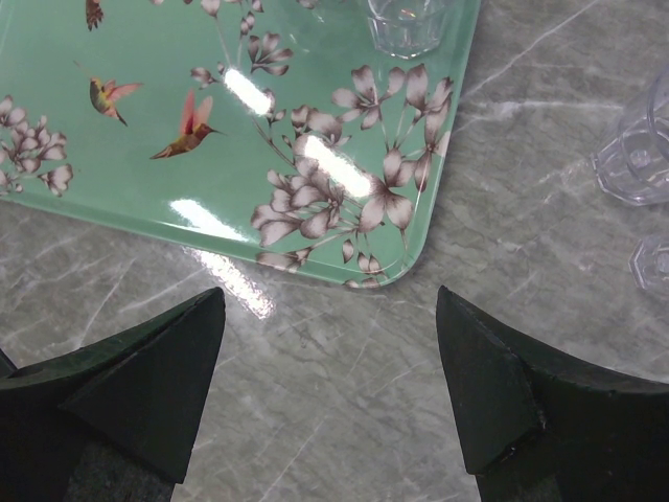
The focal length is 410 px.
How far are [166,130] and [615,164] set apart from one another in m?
0.351

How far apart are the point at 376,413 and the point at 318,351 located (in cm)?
6.3

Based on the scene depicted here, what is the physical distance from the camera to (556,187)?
0.299 m

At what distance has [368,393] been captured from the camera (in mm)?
309

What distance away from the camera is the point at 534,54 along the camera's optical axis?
0.308m

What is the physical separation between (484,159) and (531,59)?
0.084m

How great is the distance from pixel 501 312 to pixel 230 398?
0.219 m

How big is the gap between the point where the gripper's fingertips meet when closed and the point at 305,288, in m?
0.176

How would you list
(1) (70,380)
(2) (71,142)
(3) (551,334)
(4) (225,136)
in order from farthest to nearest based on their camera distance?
(2) (71,142), (4) (225,136), (3) (551,334), (1) (70,380)

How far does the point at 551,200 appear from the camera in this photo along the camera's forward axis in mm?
299

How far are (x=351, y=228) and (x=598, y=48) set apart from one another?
0.226 meters

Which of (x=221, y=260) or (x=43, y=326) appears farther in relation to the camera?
(x=43, y=326)

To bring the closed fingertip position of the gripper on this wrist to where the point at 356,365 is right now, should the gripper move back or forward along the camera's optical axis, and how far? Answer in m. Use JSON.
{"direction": "forward", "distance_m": 0.163}

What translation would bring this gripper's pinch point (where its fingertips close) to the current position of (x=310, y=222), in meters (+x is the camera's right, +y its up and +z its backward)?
(-0.019, 0.039, -0.172)

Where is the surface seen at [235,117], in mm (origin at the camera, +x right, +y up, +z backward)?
(-88, 108, -337)

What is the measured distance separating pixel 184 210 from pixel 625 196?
1.101ft

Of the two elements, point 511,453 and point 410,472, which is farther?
point 410,472

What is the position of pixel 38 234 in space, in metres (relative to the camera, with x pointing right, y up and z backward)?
(-0.273, 0.013, -0.366)

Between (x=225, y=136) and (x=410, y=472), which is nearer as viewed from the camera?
(x=410, y=472)

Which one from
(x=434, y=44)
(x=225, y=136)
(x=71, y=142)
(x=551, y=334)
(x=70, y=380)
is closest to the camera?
(x=70, y=380)

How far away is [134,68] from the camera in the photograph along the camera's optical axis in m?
0.356

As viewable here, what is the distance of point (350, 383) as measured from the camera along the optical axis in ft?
1.024

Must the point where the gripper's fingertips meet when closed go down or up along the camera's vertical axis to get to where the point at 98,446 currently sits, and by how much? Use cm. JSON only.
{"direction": "down", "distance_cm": 1.7}

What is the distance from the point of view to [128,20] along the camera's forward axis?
36.1 centimetres

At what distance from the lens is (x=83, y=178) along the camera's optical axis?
0.357 metres

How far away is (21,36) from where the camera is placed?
38.0cm

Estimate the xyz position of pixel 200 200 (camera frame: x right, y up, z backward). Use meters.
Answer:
(-0.117, 0.040, -0.338)
